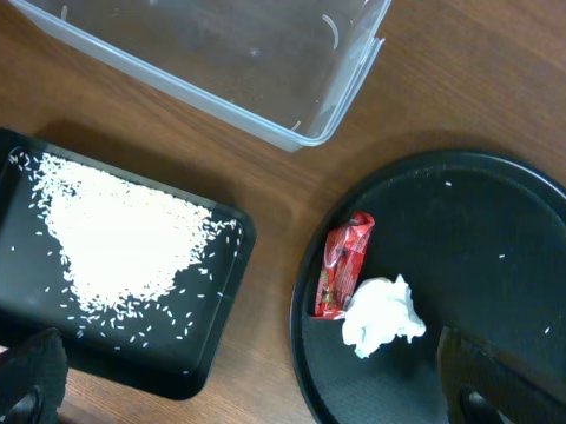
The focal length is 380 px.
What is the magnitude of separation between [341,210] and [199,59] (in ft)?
0.704

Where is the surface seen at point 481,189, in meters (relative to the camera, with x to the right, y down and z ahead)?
(0.216, -0.025, 0.434)

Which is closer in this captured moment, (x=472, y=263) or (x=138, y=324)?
(x=138, y=324)

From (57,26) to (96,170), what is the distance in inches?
5.19

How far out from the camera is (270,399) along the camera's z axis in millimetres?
394

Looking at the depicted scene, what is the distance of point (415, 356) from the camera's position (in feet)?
1.370

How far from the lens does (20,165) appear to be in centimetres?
35.8

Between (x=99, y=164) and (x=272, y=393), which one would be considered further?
(x=272, y=393)

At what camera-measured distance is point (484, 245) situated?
1.419 ft

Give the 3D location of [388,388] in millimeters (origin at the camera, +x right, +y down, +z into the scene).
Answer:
(111, 187, 412)

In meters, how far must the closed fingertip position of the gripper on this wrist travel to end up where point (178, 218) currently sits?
0.303

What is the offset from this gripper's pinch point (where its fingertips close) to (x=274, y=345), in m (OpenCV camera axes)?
(-0.002, 0.105, 0.302)

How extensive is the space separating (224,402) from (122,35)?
391mm

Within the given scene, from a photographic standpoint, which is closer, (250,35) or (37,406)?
(37,406)

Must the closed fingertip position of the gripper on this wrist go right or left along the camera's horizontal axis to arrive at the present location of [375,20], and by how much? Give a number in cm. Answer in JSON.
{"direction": "right", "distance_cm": 8.6}

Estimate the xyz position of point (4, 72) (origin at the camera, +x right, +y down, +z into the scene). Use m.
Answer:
(-0.281, -0.141, 0.363)

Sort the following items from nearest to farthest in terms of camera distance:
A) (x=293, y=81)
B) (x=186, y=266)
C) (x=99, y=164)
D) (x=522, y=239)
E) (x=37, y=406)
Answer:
(x=37, y=406) → (x=99, y=164) → (x=186, y=266) → (x=293, y=81) → (x=522, y=239)

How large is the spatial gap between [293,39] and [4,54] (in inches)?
11.65

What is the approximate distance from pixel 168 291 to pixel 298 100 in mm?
240

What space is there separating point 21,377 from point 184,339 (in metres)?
0.324

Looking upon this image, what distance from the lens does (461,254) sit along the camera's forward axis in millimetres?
428

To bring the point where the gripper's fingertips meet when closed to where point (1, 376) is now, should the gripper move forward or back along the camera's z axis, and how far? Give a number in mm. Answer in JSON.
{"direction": "back", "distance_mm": 27}

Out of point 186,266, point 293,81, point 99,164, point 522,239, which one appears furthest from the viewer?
point 522,239

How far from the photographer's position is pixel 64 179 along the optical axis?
364 mm

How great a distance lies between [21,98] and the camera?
0.365 m

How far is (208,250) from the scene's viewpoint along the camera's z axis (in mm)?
385

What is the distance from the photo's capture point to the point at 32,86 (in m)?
0.367
